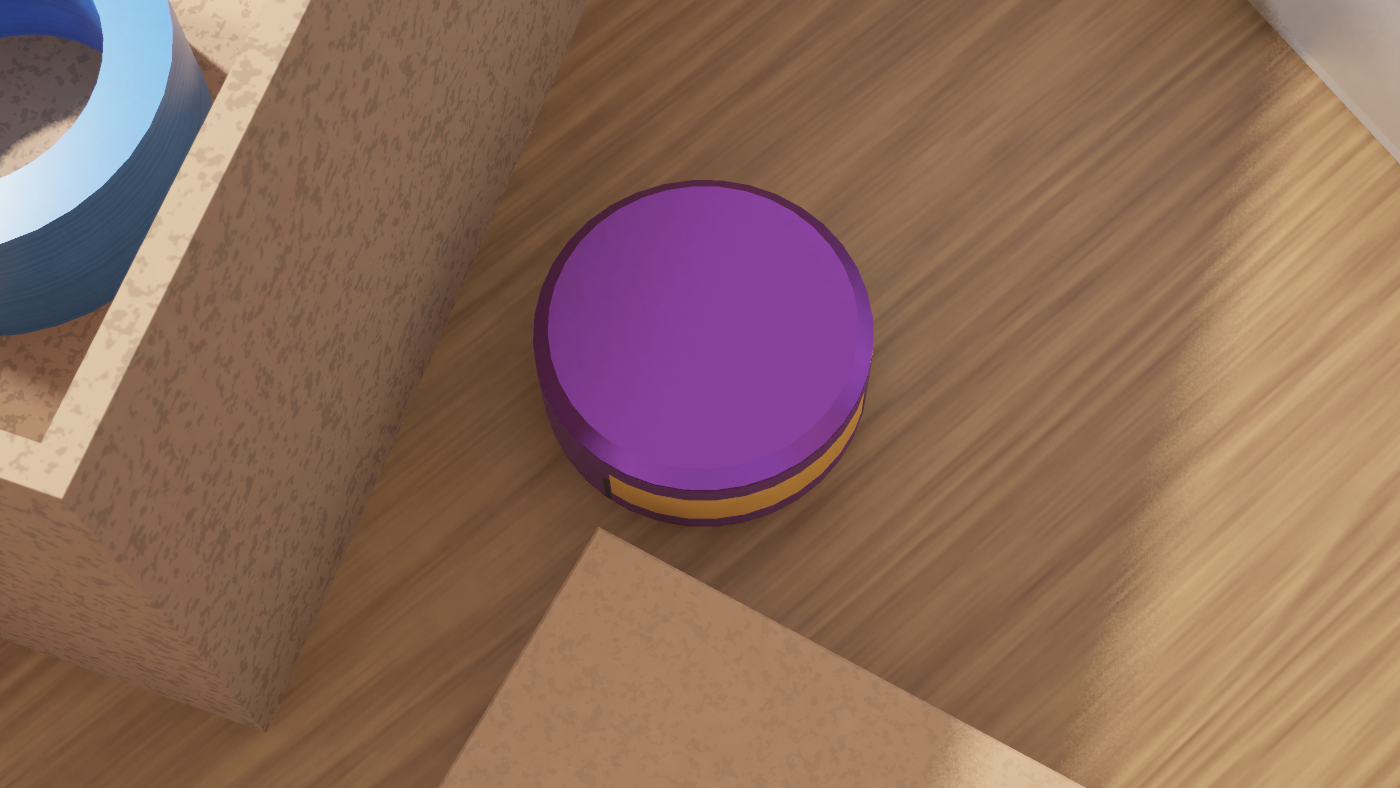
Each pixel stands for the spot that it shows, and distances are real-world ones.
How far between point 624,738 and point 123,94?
0.674ft

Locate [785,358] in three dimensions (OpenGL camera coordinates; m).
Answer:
(0.021, 0.009, -0.516)

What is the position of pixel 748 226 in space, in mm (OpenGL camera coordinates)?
(12, 42, -530)

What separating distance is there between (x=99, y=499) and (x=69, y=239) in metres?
0.169

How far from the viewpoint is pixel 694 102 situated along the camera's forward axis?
0.585 meters

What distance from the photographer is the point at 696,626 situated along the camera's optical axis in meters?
0.499

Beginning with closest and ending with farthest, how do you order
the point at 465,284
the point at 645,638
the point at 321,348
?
the point at 321,348
the point at 645,638
the point at 465,284

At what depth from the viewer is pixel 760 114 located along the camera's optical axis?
583 millimetres

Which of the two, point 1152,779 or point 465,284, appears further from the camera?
point 465,284

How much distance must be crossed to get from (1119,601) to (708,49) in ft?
0.630

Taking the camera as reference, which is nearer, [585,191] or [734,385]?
[734,385]

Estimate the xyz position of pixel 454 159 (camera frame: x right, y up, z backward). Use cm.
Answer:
(-6.1, 5.8, -52.1)

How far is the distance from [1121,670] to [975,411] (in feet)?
0.252

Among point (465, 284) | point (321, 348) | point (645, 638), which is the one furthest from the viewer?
point (465, 284)

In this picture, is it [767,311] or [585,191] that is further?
[585,191]

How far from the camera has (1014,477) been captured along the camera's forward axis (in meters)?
0.540

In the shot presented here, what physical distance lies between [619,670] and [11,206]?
0.619 ft

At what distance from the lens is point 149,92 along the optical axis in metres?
0.530

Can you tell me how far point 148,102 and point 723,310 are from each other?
0.154m

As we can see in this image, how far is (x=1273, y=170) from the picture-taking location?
574mm

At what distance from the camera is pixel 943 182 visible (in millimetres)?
574

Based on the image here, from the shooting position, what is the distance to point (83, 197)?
0.518m

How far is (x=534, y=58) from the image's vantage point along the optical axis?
22.15 inches
